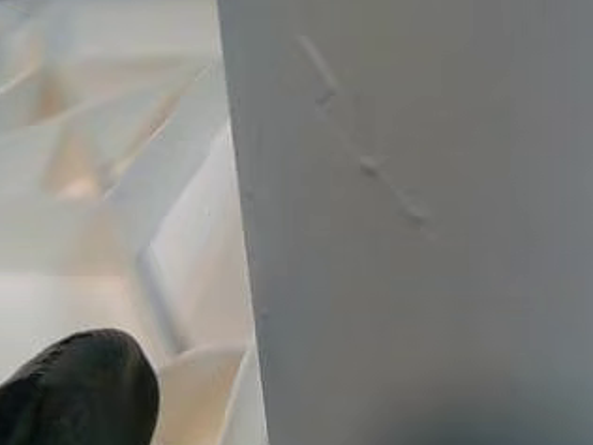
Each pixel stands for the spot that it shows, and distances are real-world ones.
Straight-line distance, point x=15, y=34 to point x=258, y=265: 46.0cm.
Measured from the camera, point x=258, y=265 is 6.4cm away.
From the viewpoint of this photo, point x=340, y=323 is 6.0cm away.
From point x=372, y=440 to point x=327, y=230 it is 1.9cm.
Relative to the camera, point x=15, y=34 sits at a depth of 47.3cm.
